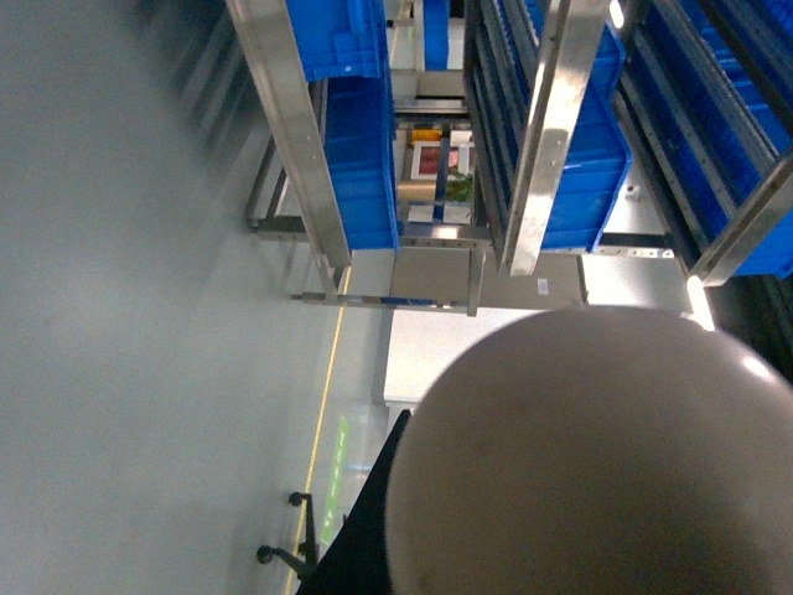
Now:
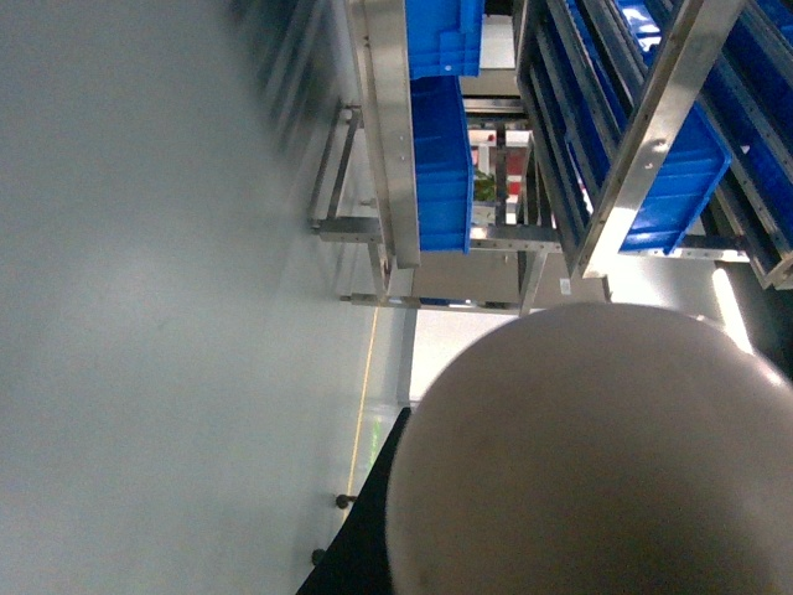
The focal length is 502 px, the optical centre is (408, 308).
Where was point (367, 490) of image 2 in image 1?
on the gripper
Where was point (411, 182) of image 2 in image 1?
[327, 181]
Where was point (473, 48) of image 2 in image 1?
[368, 49]
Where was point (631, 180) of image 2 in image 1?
[538, 178]
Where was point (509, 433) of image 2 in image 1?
on the gripper
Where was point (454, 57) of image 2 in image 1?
[351, 58]
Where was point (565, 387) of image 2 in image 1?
on the gripper
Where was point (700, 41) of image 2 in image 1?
[576, 41]
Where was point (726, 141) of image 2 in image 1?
[656, 141]
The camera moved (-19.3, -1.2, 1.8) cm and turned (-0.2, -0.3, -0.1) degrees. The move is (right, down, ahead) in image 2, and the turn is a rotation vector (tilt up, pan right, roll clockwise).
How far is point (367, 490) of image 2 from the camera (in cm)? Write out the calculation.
Same point in image 1: it moves with the camera, so can't triangulate
Depth by eye ≈ 11.3 cm
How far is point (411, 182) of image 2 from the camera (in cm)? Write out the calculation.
Same point in image 1: (327, 181)
Lens distortion: small
Corrected for the turn = (327, 181) rotated by (0.2, 0.3, 0.1) degrees = (330, 179)
Disparity in x = 330 - 411 = -81 px
Pixels from centre = 330 - 408 = -78 px
Depth = (focal length * move right - pixels from centre * move ahead) / disparity = (502 * (-19.3) - (-78) * 1.8) / (-81) = (-9688.6 - (-140.4)) / (-81) = -9548.2 / (-81) = 117.9 cm
